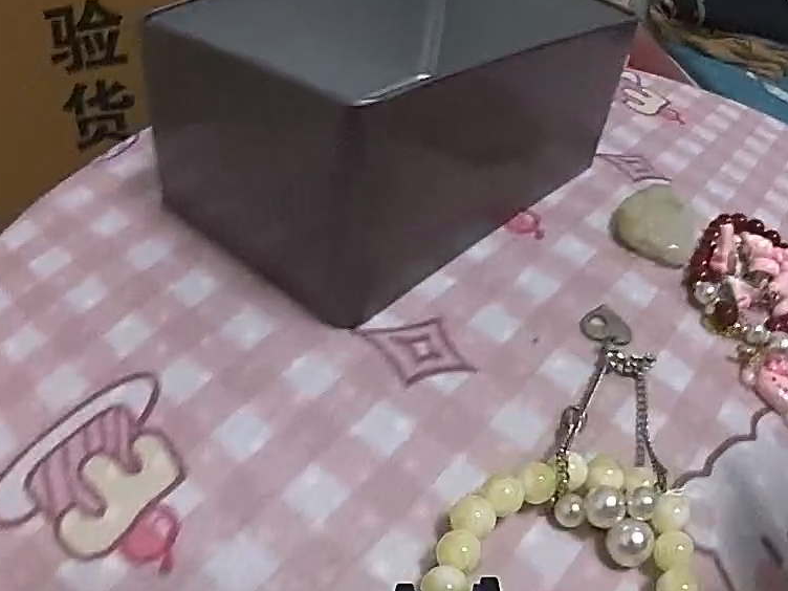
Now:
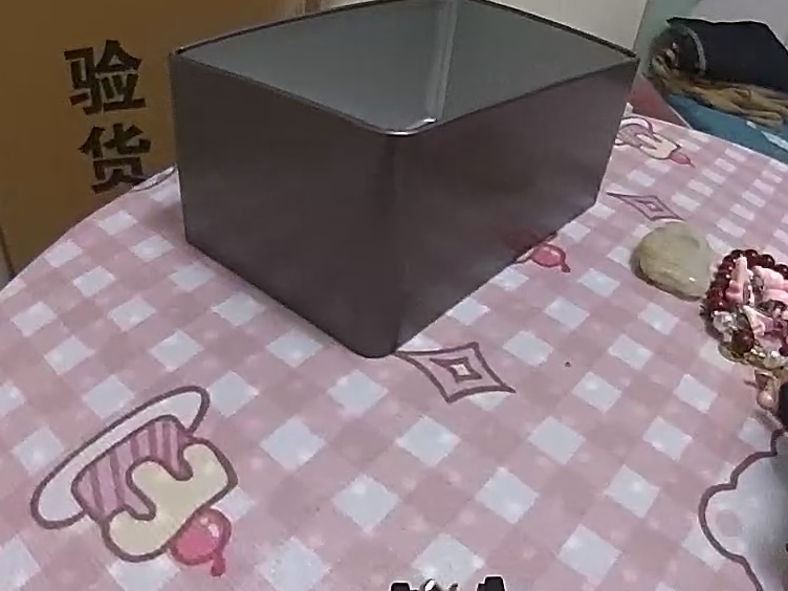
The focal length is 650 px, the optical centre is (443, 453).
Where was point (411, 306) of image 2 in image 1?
[377, 282]
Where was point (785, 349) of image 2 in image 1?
[771, 323]
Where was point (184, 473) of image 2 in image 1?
[135, 466]
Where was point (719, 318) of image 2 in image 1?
[701, 288]
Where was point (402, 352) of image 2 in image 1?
[363, 331]
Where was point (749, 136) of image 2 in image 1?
[748, 88]
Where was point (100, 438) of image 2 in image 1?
[53, 430]
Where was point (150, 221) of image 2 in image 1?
[108, 196]
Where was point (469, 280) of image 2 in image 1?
[443, 252]
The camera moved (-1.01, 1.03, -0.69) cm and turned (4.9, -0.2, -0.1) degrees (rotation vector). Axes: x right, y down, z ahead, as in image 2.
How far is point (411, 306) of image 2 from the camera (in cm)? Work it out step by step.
Match in image 1: (377, 282)
Lens distortion: small
Corrected for the turn = (377, 282) rotated by (-4.9, 0.2, 0.1) degrees = (381, 340)
Parallax in y = 340 - 306 = 34 px
Pixels from centre = 340 - 453 = -113 px
Depth = (focal length * move down - pixels from centre * move ahead) / parallax = (650 * 1.03 - (-113) * (-0.69)) / 34 = (669.5 - 77.97) / 34 = 591.53 / 34 = 17.4 cm
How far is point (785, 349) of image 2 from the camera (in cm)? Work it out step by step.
Match in image 1: (771, 323)
Lens distortion: too large to triangulate
Depth by eye ≈ 20.9 cm
